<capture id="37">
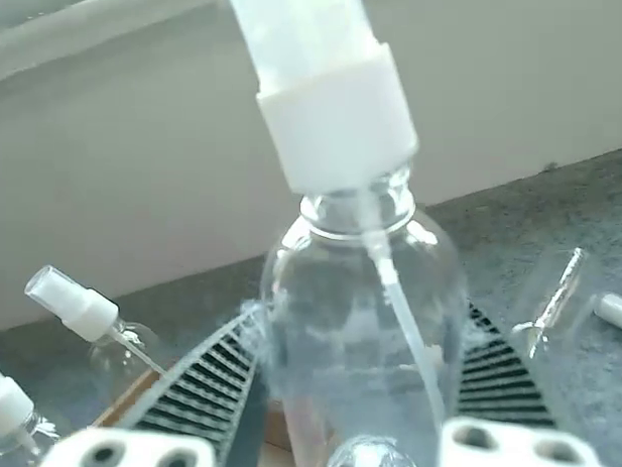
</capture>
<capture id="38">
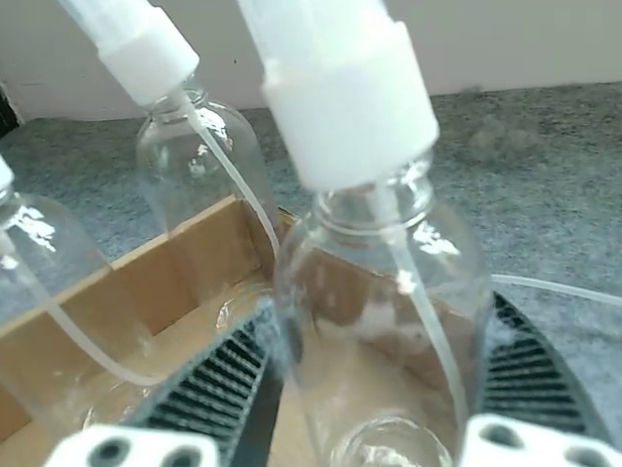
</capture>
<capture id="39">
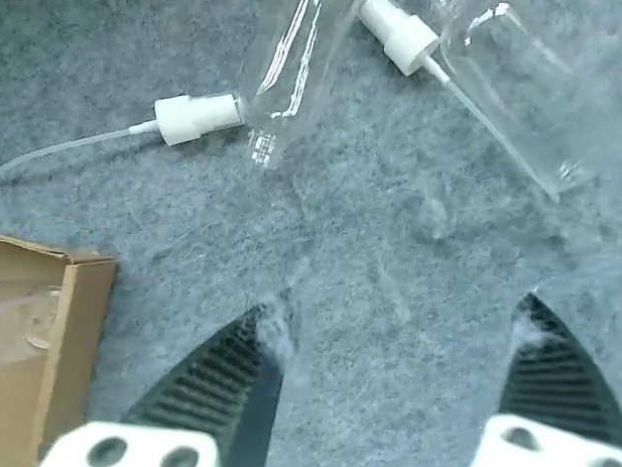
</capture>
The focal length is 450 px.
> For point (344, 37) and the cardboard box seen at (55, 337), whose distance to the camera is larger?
Point (344, 37)
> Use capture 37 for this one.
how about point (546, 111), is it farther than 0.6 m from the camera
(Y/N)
N
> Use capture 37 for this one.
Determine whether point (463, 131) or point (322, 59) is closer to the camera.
Point (322, 59)
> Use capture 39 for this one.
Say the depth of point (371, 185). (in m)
Approximately 0.236 m
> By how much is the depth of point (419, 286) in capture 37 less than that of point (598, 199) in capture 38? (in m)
0.125 m
